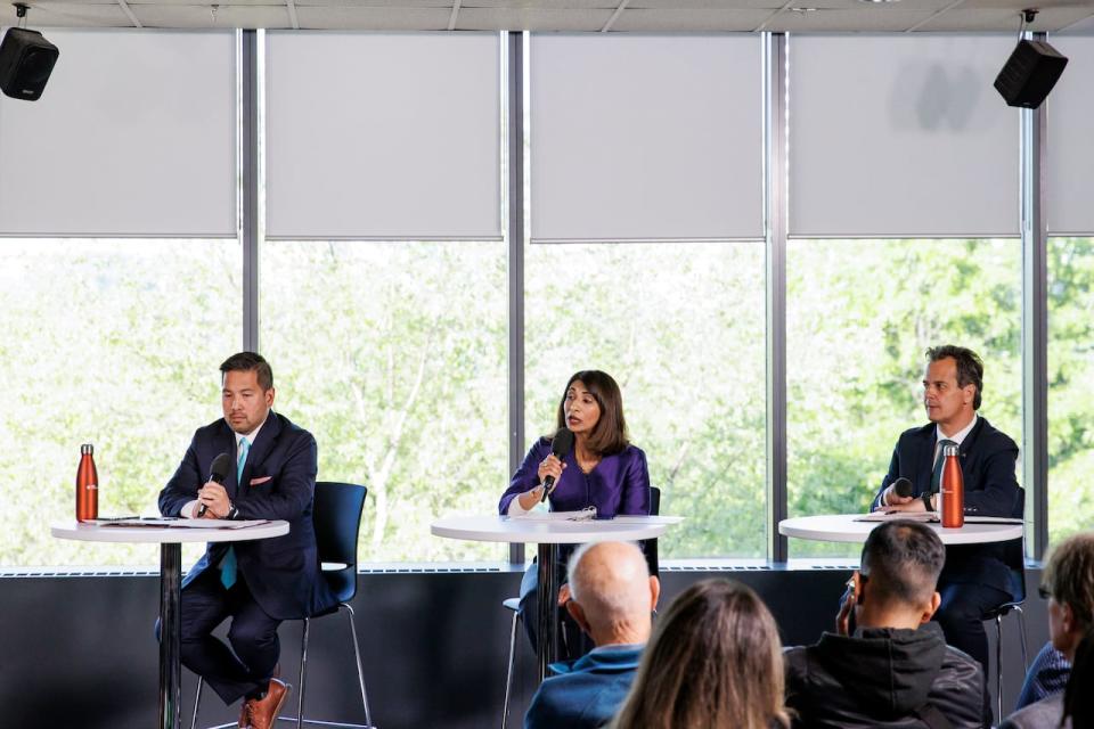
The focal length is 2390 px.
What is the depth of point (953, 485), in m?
7.696
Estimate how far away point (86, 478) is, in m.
8.000
